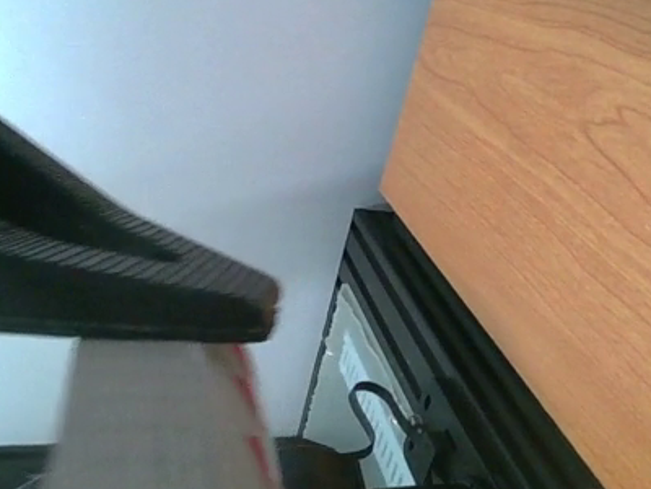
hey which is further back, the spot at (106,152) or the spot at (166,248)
The spot at (106,152).
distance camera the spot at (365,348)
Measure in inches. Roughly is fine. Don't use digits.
Twenty inches.
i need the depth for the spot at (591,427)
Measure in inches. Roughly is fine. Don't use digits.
Ten inches.
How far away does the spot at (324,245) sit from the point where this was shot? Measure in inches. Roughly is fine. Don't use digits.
Twenty-three inches.
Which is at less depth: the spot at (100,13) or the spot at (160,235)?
The spot at (160,235).
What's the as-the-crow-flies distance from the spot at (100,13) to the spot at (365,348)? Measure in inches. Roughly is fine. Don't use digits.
Twelve inches.
